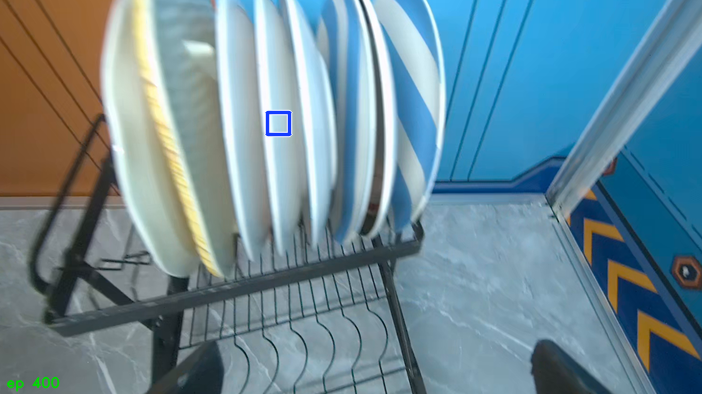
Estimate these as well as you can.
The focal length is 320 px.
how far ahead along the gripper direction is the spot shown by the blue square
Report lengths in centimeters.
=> approx. 11.1 centimetres
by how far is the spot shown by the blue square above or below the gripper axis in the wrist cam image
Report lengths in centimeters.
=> up: 3.2 centimetres
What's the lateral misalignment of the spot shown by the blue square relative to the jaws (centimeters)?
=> left: 5.3 centimetres
